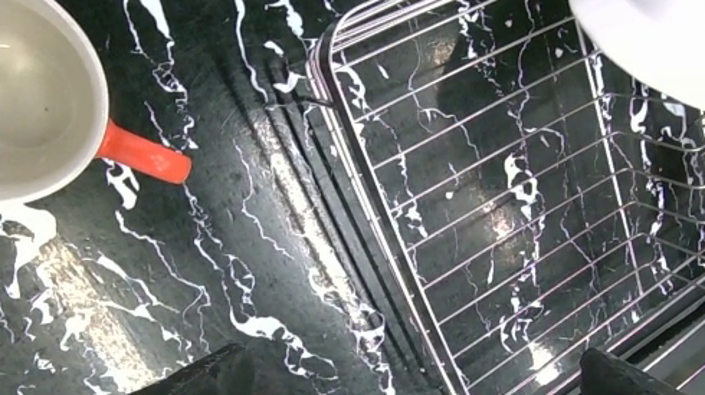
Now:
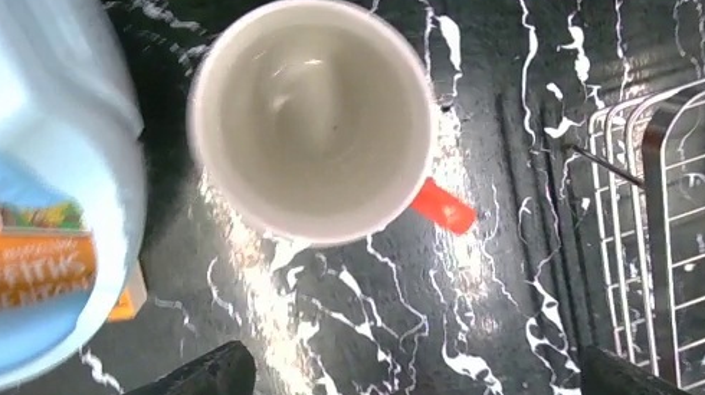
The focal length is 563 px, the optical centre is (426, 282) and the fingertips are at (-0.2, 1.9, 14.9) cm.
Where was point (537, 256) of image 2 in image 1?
[300, 208]
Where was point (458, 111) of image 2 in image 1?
[180, 78]
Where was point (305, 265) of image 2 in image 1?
[55, 257]
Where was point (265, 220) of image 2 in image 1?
out of view
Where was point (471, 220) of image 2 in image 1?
[185, 167]
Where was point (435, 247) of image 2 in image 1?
[193, 216]
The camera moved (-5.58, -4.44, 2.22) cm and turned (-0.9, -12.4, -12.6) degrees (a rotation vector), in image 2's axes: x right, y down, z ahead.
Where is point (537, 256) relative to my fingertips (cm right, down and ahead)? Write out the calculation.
In image 1: (300, 208)
Lens distortion: small
Without the rotation = (300, 208) rotated by (0.9, 12.4, 12.6) degrees = (442, 189)
Disparity in x = 442 - 537 = -95 px
Pixels from centre = 442 - 426 = 16 px
Depth = (focal length * move right - pixels from centre * move ahead) / disparity = (563 * (-5.58) - 16 * 2.22) / (-95) = (-3141.54 - 35.52) / (-95) = -3177.06 / (-95) = 33.4 cm
Right of the camera = (x - centre x) * depth / focal length = (537 - 426) * 33.4 / 563 = 6.6 cm
Down from the camera = (y - centre y) * depth / focal length = (256 - 282) * 33.4 / 563 = -1.5 cm
From the fingertips = (right, down, depth) - fingertips = (6.6, -1.5, 33.4) - (-0.2, 1.9, 14.9) = (6.8, -3.4, 18.5) cm
Is that point where the fingertips would close? no
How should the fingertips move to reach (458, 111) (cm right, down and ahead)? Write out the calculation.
In image 1: (180, 78)
Lens distortion: small
Without the rotation = (180, 78) rotated by (0.9, 12.4, 12.6) degrees = (360, 47)
Disparity in x = 360 - 458 = -98 px
Pixels from centre = 360 - 426 = -66 px
Depth = (focal length * move right - pixels from centre * move ahead) / disparity = (563 * (-5.58) - (-66) * 2.22) / (-98) = (-3141.54 - (-146.52)) / (-98) = -2995.02 / (-98) = 30.6 cm
Right of the camera = (x - centre x) * depth / focal length = (458 - 426) * 30.6 / 563 = 1.7 cm
Down from the camera = (y - centre y) * depth / focal length = (111 - 282) * 30.6 / 563 = -9.3 cm
From the fingertips = (right, down, depth) - fingertips = (1.7, -9.3, 30.6) - (-0.2, 1.9, 14.9) = (1.9, -11.2, 15.7) cm
Is that point where the fingertips would close? no
